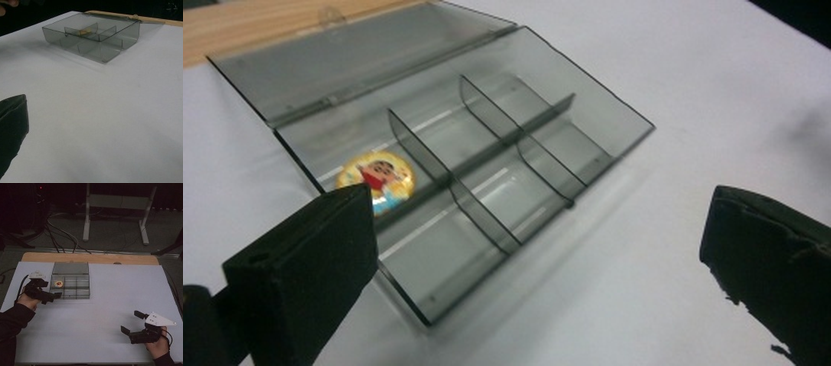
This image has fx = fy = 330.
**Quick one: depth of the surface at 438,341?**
165mm

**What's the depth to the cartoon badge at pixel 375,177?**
197mm

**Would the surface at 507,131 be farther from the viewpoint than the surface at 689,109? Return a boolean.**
false

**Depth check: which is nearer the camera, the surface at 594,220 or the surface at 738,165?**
the surface at 594,220

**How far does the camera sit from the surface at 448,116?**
240mm

